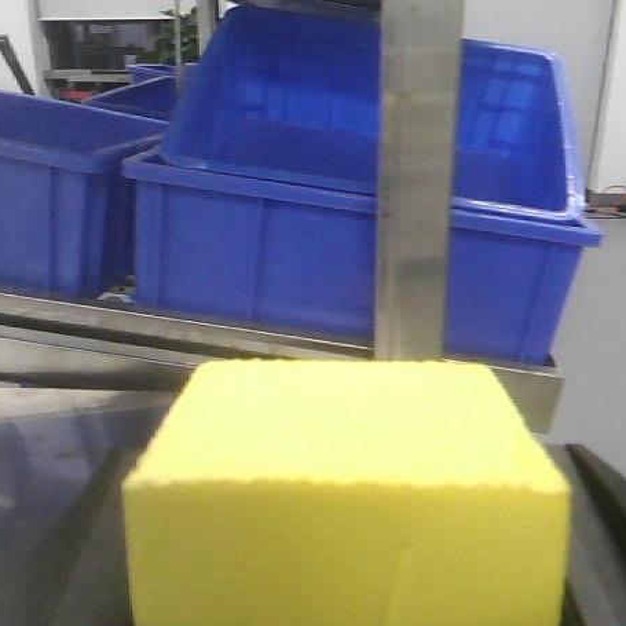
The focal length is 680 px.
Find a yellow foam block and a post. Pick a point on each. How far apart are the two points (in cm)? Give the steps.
Yellow foam block: at (346, 425), depth ≈ 8.3 cm
Post: at (417, 179), depth ≈ 57.7 cm
Difference across the image ≈ 13.8 cm
Depth difference = 57.7 − 8.3 = 49.4 cm
Distance = √(difference across the image² + depth difference²) = √(13.8² + 49.4²) = 51.3 cm
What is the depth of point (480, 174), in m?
0.957
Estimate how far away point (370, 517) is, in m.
0.073
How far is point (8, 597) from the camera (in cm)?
8.0
